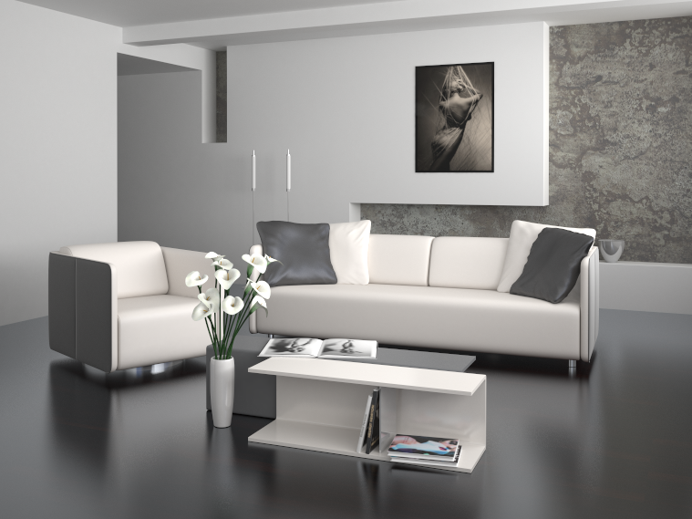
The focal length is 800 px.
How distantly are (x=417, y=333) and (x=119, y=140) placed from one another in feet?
16.8

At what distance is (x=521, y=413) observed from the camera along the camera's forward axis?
399 centimetres

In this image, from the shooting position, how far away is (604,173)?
23.6ft

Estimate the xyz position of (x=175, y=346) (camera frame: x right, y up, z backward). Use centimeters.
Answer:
(-99, -50, -471)

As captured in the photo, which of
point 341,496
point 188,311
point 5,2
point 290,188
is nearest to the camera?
point 341,496

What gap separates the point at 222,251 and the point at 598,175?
12.6 ft

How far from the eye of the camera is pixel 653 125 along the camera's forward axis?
6.98 metres

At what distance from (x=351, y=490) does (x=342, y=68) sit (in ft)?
17.9

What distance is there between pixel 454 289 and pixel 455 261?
224 mm

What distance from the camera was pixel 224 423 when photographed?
372cm

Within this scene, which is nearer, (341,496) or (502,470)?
(341,496)

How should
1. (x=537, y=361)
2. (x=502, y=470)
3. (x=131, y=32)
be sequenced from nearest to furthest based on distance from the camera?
(x=502, y=470)
(x=537, y=361)
(x=131, y=32)

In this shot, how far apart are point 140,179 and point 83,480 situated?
20.1 ft

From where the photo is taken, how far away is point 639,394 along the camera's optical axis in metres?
4.35

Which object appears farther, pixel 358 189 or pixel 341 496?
pixel 358 189

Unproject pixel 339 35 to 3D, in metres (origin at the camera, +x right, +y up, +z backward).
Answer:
(-0.06, 2.17, -7.61)

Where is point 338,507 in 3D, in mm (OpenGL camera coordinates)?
(-27, -853, -2876)

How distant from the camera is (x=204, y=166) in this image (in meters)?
8.48

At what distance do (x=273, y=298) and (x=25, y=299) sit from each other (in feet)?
7.20

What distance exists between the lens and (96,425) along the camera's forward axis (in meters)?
3.74

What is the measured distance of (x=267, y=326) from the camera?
5.52 metres

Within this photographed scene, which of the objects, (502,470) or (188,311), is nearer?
(502,470)

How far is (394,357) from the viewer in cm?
375
